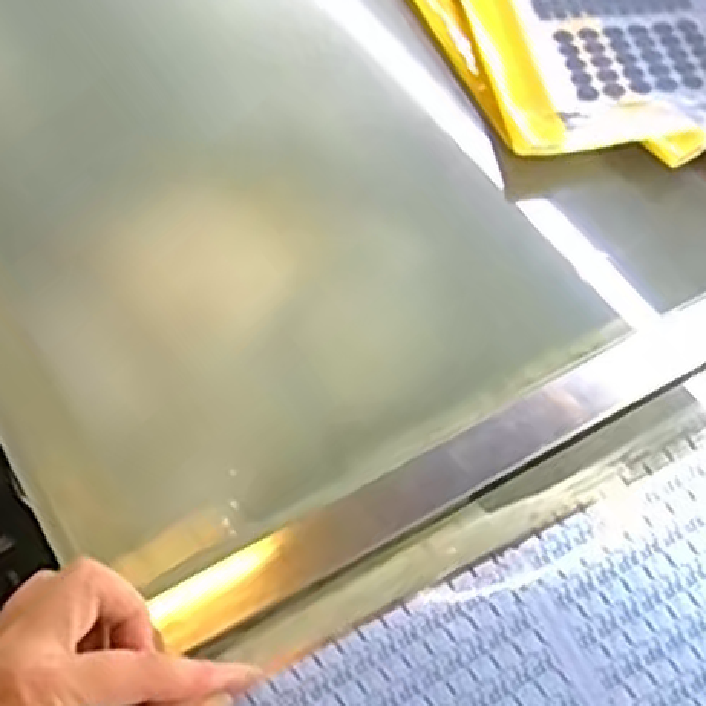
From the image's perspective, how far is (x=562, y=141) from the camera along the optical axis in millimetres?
577

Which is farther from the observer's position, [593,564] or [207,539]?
[207,539]

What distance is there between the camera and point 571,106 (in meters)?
0.592

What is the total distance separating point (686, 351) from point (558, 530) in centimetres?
14.3

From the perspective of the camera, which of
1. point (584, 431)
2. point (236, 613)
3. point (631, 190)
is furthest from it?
point (631, 190)

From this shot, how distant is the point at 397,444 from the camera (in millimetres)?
494

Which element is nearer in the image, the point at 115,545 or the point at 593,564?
the point at 593,564

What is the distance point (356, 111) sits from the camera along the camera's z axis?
631mm

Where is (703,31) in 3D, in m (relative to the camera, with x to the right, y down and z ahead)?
(0.211, -0.193, 0.634)

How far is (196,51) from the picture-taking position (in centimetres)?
65.9

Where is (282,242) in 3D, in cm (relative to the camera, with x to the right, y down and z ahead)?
(-3.9, -6.1, 58.8)

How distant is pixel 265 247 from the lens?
58.7cm

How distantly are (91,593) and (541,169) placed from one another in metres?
0.344

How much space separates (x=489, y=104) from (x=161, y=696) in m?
0.376

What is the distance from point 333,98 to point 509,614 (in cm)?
34.7

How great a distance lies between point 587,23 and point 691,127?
104 millimetres

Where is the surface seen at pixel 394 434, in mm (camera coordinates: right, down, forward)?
(20, 38, 499)

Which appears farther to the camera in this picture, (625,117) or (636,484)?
(625,117)

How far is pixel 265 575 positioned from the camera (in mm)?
450

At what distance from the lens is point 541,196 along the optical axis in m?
0.596

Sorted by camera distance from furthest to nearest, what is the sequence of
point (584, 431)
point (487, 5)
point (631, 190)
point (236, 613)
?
point (487, 5)
point (631, 190)
point (584, 431)
point (236, 613)

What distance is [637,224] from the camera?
58.1 cm

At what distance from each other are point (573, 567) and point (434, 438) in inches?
3.99
